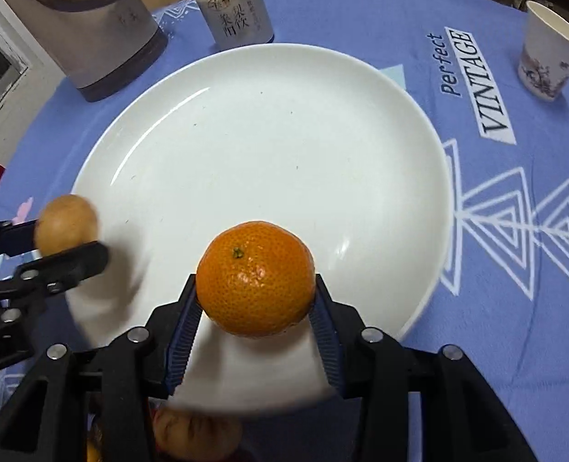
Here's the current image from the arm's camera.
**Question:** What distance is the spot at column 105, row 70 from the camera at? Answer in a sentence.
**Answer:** The distance from the camera to the spot at column 105, row 70 is 25.8 centimetres.

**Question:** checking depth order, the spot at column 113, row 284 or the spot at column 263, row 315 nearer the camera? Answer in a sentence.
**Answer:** Between the spot at column 113, row 284 and the spot at column 263, row 315, the one closer to the camera is the spot at column 263, row 315.

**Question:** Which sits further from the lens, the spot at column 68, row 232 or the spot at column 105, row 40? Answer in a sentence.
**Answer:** Given the spot at column 105, row 40 and the spot at column 68, row 232, the farther one from the lens is the spot at column 105, row 40.

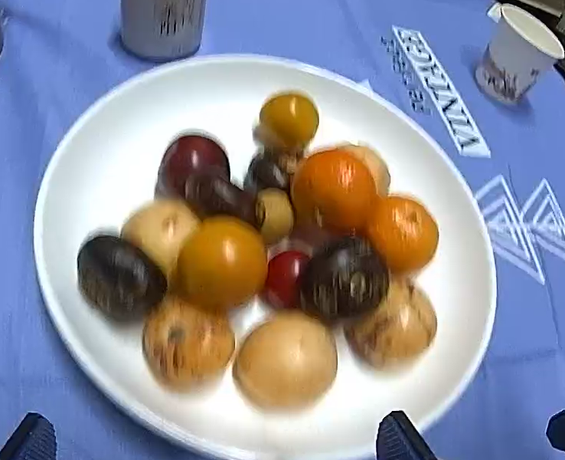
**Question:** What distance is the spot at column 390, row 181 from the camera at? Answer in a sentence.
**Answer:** The distance from the camera to the spot at column 390, row 181 is 31.2 centimetres.

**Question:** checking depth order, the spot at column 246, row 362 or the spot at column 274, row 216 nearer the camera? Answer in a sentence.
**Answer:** Between the spot at column 246, row 362 and the spot at column 274, row 216, the one closer to the camera is the spot at column 246, row 362.

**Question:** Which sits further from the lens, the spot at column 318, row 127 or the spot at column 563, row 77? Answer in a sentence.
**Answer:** Given the spot at column 563, row 77 and the spot at column 318, row 127, the farther one from the lens is the spot at column 563, row 77.

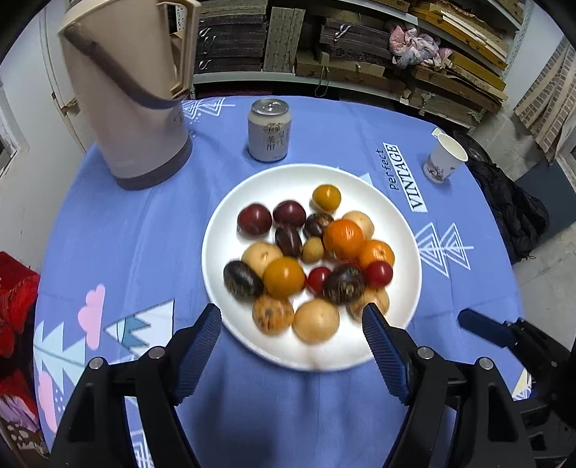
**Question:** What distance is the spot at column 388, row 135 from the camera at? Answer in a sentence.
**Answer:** The distance from the camera to the spot at column 388, row 135 is 43.5 centimetres.

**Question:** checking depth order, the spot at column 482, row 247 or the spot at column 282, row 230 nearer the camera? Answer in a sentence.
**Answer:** Between the spot at column 482, row 247 and the spot at column 282, row 230, the one closer to the camera is the spot at column 282, row 230.

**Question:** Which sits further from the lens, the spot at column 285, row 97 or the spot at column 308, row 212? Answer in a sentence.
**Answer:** Given the spot at column 308, row 212 and the spot at column 285, row 97, the farther one from the lens is the spot at column 285, row 97.

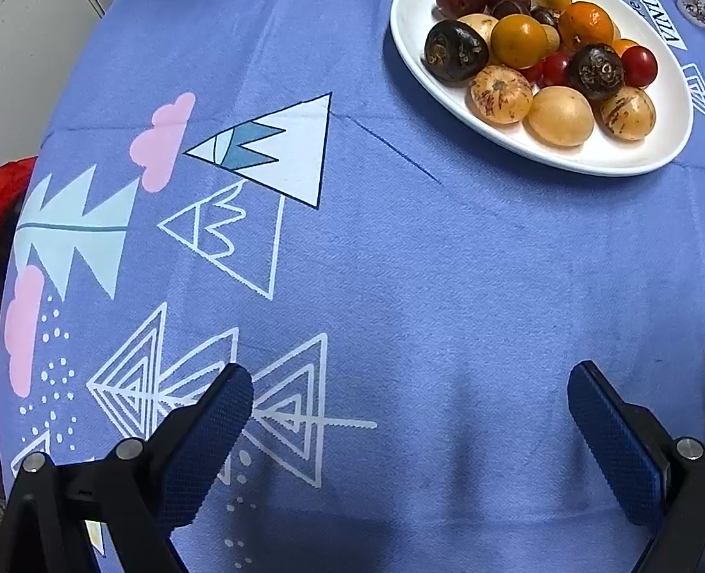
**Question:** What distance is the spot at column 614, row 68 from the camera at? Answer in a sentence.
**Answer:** The distance from the camera to the spot at column 614, row 68 is 18.8 centimetres.

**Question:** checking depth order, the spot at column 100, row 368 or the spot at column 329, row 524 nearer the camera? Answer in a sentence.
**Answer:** Between the spot at column 100, row 368 and the spot at column 329, row 524, the one closer to the camera is the spot at column 329, row 524.

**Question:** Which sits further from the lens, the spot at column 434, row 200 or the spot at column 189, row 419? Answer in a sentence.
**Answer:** Given the spot at column 189, row 419 and the spot at column 434, row 200, the farther one from the lens is the spot at column 434, row 200.

